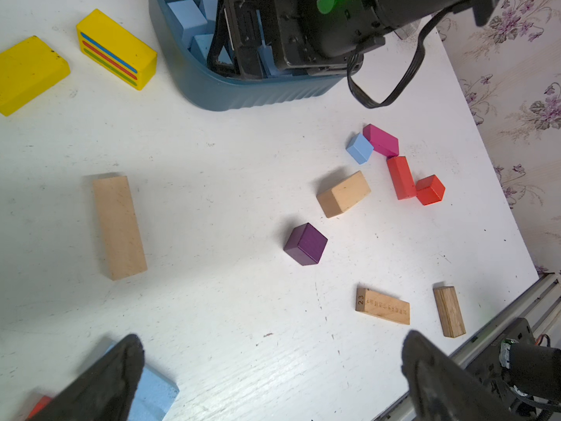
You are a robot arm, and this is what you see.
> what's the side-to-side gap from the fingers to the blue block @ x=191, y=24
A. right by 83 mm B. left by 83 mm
B
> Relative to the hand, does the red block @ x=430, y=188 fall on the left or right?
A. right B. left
A
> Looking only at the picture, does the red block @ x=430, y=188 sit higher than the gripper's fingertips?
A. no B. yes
B
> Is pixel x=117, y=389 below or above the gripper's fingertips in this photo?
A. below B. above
A
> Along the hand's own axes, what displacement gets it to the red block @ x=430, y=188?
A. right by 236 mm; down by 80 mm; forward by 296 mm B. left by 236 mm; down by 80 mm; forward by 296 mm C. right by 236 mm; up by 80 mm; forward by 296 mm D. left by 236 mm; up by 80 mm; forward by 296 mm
A
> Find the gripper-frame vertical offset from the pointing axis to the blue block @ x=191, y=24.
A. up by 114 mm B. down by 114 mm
A
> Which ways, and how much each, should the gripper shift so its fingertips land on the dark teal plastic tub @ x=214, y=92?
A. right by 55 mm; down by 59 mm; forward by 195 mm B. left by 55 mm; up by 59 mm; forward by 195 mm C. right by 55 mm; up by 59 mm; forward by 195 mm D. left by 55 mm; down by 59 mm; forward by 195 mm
B
